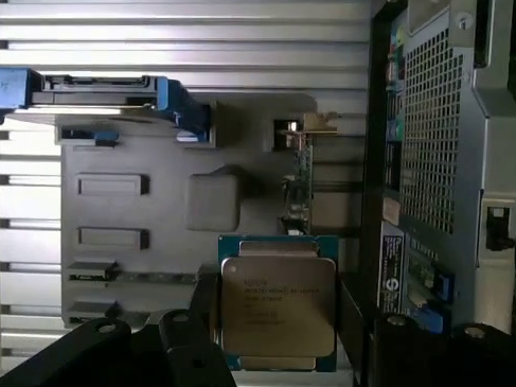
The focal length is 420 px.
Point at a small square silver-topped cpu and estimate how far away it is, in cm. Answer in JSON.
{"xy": [278, 299], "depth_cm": 13.6}
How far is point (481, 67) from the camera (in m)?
0.20
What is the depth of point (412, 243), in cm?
26.6
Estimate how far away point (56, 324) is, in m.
0.37
